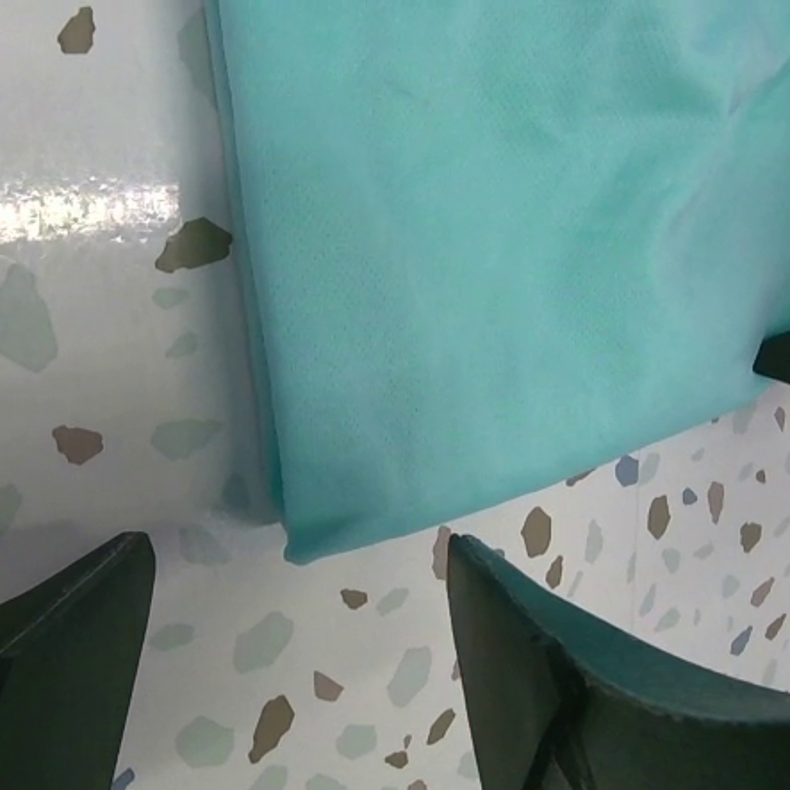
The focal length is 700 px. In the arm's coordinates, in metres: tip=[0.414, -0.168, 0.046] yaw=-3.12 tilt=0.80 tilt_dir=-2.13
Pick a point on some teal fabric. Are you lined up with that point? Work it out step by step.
Teal fabric: at (525, 223)
Spot straight below the gripper: (233, 505)
Offset right in the picture ≈ 0.079 m
Offset up in the picture ≈ 0.072 m
Picture right, in the arm's axes = (cos(yaw), sin(yaw)) = (cos(-3.12), sin(-3.12)) = (-1.000, -0.022)
Picture up, in the arm's axes = (-sin(yaw), cos(yaw)) = (0.022, -1.000)
Move = offset right × picture right + offset up × picture up = 0.079 × (-1.000, -0.022) + 0.072 × (0.022, -1.000) = (-0.077, -0.074) m
Goal = tip + move = (0.414, -0.168) + (-0.077, -0.074) = (0.337, -0.242) m
Distance to move = √((-0.077)² + (-0.074)²) = 0.107 m
Lined up (within 0.02 m)? 0.107 ≥ 0.02, so no
